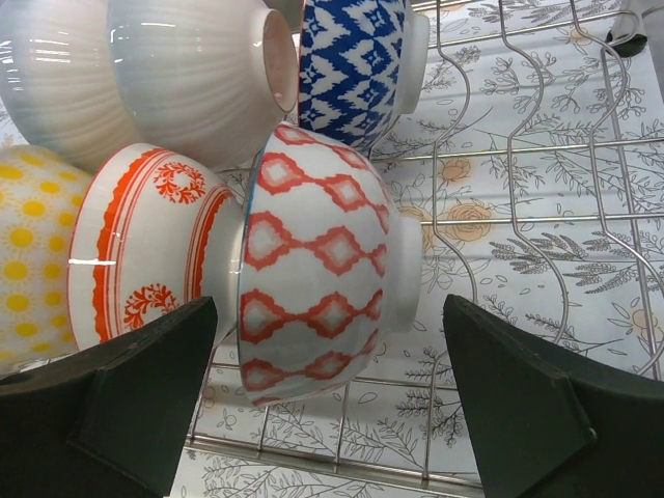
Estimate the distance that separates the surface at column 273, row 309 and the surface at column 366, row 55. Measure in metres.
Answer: 0.118 metres
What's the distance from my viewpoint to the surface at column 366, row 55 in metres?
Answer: 0.173 metres
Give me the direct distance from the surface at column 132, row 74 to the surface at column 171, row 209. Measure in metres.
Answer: 0.080 metres
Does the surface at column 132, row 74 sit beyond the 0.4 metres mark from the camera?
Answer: No
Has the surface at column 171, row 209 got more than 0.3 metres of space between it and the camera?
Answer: No
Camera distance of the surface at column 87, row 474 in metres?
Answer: 0.073 metres
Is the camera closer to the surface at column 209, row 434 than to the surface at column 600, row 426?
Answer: No
